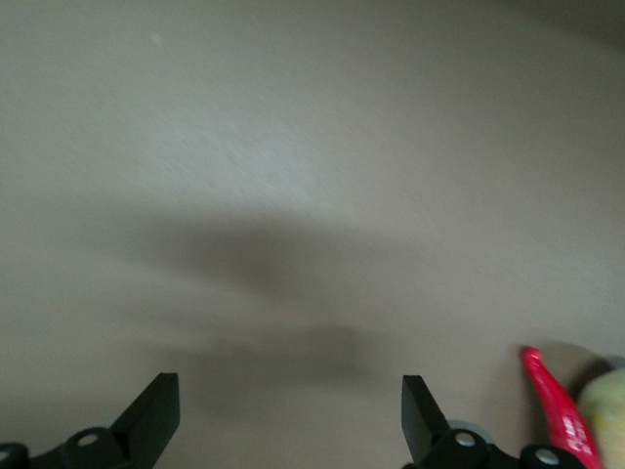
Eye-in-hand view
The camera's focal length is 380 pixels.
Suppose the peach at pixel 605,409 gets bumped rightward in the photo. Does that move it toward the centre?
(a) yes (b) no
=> b
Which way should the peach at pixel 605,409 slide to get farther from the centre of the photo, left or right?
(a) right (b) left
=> a
